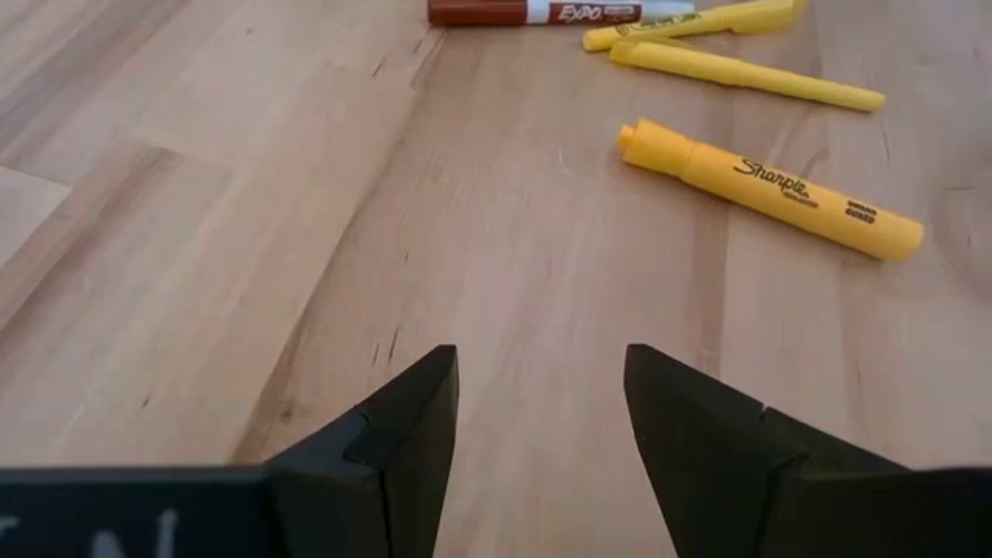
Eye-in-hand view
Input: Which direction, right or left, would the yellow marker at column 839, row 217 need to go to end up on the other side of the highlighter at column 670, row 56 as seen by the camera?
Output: left
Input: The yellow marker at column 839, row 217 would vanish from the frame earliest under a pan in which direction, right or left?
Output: left
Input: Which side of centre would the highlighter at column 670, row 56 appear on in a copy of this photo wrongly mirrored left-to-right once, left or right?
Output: left
